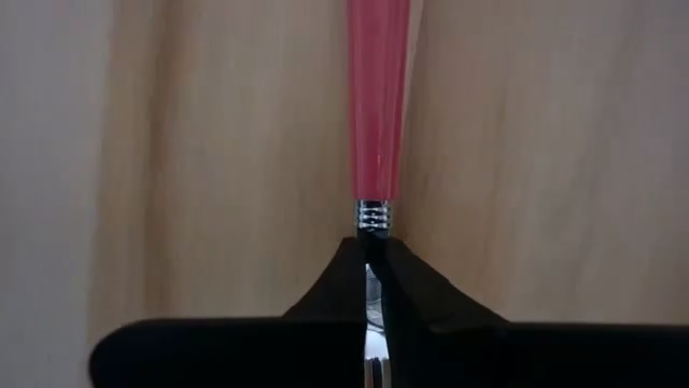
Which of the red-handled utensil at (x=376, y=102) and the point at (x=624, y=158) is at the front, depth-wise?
the red-handled utensil at (x=376, y=102)
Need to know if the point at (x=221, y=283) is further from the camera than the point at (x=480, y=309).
yes
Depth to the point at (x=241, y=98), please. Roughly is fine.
4 inches
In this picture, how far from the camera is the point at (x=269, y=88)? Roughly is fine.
4 inches
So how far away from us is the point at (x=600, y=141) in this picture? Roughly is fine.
5 inches
